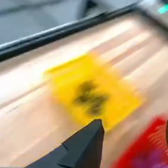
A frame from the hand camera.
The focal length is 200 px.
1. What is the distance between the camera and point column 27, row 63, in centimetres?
about 44.7 cm
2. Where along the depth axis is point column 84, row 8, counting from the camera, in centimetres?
about 64.3 cm
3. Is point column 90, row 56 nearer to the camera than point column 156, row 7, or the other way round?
point column 90, row 56
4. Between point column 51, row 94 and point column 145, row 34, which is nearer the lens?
point column 51, row 94
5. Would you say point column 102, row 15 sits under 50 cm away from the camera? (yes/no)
no
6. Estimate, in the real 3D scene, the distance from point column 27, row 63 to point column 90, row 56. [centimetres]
about 13.5 cm
